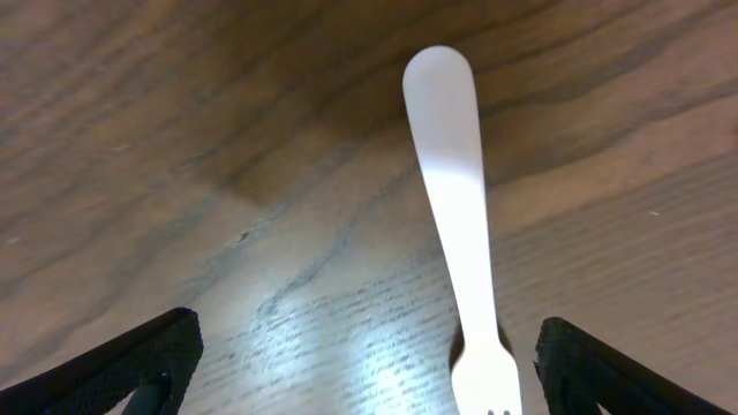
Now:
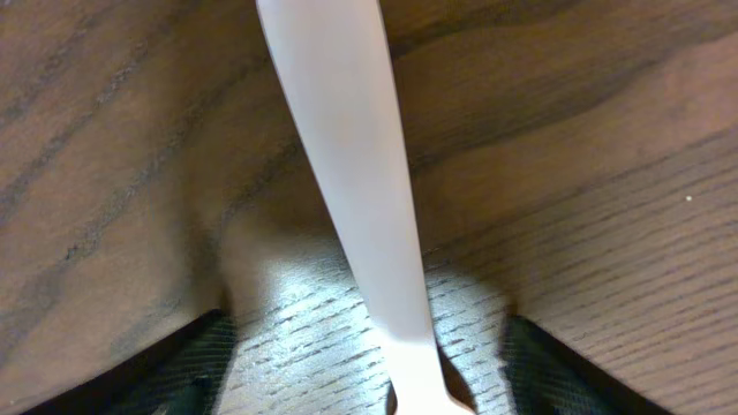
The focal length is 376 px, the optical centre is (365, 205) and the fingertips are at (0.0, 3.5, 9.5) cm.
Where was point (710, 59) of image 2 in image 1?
[664, 129]
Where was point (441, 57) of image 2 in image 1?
[504, 121]
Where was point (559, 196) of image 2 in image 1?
[572, 210]
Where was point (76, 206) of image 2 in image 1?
[254, 205]
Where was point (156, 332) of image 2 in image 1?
[291, 297]
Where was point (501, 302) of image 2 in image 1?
[532, 281]
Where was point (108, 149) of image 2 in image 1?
[285, 167]
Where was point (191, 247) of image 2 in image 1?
[329, 236]
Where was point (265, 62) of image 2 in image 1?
[398, 115]
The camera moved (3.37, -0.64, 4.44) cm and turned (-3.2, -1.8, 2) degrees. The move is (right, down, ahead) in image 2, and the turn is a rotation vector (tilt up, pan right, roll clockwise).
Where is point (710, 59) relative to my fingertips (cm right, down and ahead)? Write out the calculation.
In image 1: (664, 129)
Lens distortion: small
With the camera's turn undone = (664, 129) rotated by (3.2, 1.8, -2) degrees = (685, 93)
Disparity in y = 93 − 59 = 34 px
Pixels from centre = 93 − 205 = -112 px
Depth = (focal length × move down − pixels from centre × move ahead) ÷ disparity = (376 × (-0.64) − (-112) × 4.44) ÷ 34 = (-240.64 − (-497.28)) ÷ 34 = 256.64 ÷ 34 = 7.5 cm
Right of the camera = (x − centre x) × depth ÷ focal length = (710 − 365) × 7.5 ÷ 376 = 6.9 cm
Down from the camera = (y − centre y) × depth ÷ focal length = (59 − 205) × 7.5 ÷ 376 = -2.9 cm
Offset = (right, down, depth) − fingertips = (6.9, -2.9, 7.5) − (0.0, 3.5, 9.5) = (6.9, -6.4, -2.0) cm
Between the fingers? no
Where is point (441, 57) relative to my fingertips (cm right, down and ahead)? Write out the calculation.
In image 1: (504, 121)
Lens distortion: small
With the camera's turn undone = (504, 121) rotated by (3.2, 1.8, -2) degrees = (516, 92)
Disparity in x = 516 − 441 = 75 px
Pixels from centre = 516 − 365 = 151 px
Depth = (focal length × move right − pixels from centre × move ahead) ÷ disparity = (376 × 3.37 − 151 × 4.44) ÷ 75 = (1267.12 − 670.44) ÷ 75 = 596.68 ÷ 75 = 8.0 cm
Right of the camera = (x − centre x) × depth ÷ focal length = (441 − 365) × 8.0 ÷ 376 = 1.6 cm
Down from the camera = (y − centre y) × depth ÷ focal length = (57 − 205) × 8.0 ÷ 376 = -3.1 cm
Offset = (right, down, depth) − fingertips = (1.6, -3.1, 8.0) − (0.0, 3.5, 9.5) = (1.6, -6.6, -1.5) cm
Between the fingers? no
